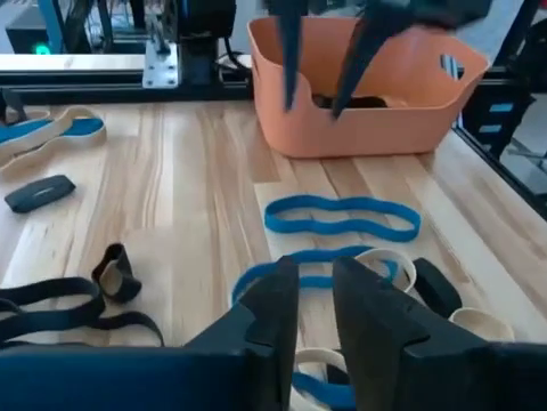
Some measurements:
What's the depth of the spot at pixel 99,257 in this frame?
That's 33.0 cm.
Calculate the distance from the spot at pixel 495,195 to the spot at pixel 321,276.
Straight line: 25.9 cm.
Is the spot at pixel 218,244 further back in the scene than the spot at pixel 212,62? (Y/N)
N
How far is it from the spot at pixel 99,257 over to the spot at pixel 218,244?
They're about 10.4 cm apart.
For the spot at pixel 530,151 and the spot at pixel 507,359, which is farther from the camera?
The spot at pixel 530,151 is the farther one.
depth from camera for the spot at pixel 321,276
The spot at pixel 321,276 sits about 31.5 cm away.
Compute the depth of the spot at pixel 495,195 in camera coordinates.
Close to 42.8 cm.
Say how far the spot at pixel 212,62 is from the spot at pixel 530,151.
Straight line: 218.7 cm.
